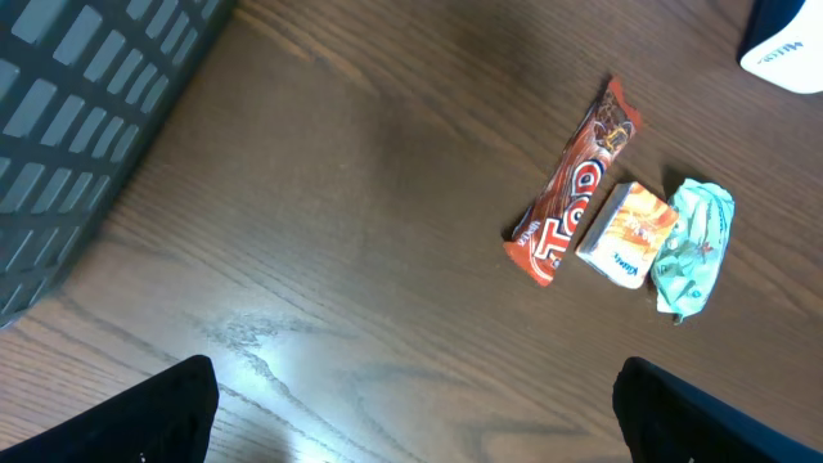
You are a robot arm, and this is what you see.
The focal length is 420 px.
| fingertip plane to the orange-and-white packet at pixel (542, 238) | 224 millimeters |
| the orange-and-white packet at pixel (542, 238) left-right offset | right: 101 millimeters |
